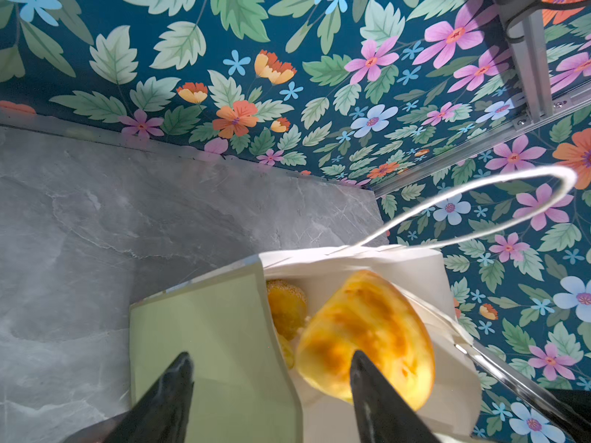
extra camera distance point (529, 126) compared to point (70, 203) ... 0.352 m
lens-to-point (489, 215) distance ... 0.681 m
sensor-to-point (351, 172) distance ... 0.711 m
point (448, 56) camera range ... 0.391 m
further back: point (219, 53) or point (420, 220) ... point (420, 220)
